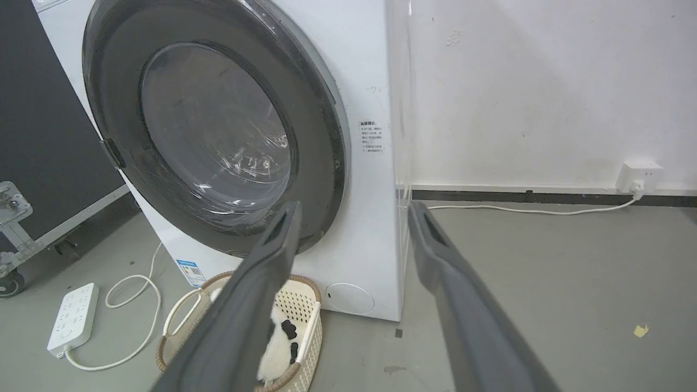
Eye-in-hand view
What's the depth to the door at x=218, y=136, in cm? Its depth is about 51.3 cm.
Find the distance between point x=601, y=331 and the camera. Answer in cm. It's about 54.0 cm away.
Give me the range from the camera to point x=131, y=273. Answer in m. 0.917 m or so.
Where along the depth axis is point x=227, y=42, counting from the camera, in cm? 32.9 cm or so.
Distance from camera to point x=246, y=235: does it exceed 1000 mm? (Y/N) N
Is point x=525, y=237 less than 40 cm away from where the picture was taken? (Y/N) N
